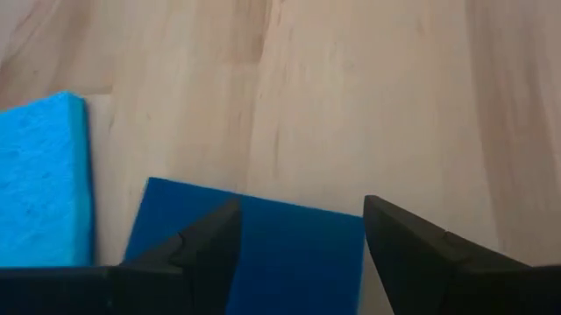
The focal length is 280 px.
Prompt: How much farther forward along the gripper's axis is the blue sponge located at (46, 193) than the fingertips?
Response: approximately 3.3 centimeters

